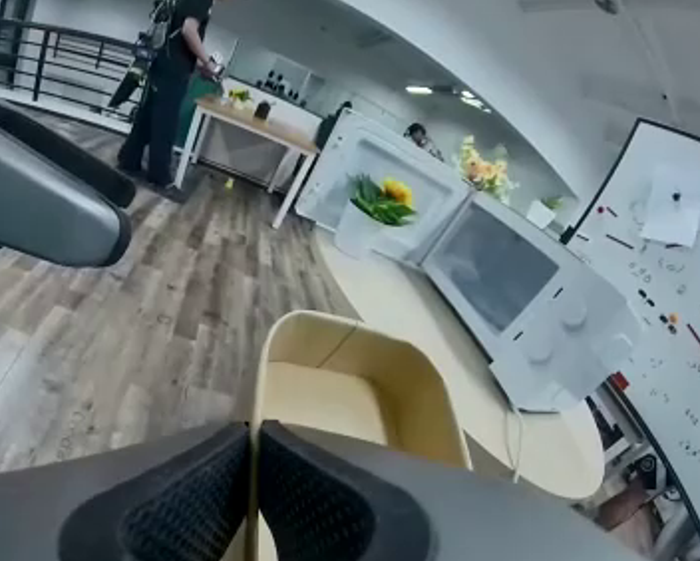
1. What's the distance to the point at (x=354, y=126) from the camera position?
22.9 in
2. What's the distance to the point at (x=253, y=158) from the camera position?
112.9 in
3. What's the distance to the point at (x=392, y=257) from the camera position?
31.0 in
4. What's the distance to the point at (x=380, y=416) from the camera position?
6.7 in
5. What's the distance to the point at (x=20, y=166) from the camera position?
1.8 in
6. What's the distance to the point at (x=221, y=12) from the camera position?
124.5 in
